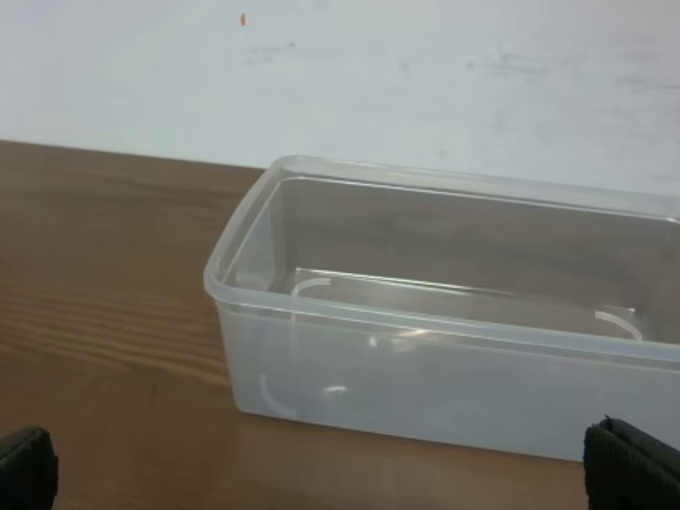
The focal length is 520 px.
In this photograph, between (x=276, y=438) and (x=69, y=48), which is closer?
(x=276, y=438)

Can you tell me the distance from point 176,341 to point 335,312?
0.164 metres

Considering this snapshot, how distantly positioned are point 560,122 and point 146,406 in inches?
18.68

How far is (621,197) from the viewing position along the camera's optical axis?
1.244ft

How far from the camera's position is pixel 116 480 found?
0.268 m

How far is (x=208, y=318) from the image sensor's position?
0.386 meters

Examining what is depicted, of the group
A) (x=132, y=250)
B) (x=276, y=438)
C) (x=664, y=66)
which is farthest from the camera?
(x=664, y=66)

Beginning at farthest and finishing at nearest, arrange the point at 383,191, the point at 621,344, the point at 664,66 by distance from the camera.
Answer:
the point at 664,66 > the point at 383,191 > the point at 621,344

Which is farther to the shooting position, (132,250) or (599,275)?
(132,250)

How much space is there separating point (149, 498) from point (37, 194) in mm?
404

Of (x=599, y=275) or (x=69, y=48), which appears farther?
(x=69, y=48)

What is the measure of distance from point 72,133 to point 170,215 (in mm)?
216

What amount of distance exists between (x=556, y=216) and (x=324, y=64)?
0.289 meters

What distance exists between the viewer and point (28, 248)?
0.451m

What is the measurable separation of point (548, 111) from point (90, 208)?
0.477 meters

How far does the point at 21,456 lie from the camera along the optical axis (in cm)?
8.4

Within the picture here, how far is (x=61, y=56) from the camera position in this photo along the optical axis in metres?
0.574

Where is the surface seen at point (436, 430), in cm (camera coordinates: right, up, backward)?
(5.5, -10.0, -29.5)

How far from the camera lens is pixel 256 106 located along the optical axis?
57.6cm

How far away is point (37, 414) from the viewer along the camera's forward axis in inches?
11.83

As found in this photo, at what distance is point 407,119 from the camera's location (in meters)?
0.561

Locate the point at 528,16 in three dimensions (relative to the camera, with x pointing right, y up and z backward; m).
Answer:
(0.178, 0.225, -0.491)

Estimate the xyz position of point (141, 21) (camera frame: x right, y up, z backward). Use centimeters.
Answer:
(-20.7, 24.3, -54.0)
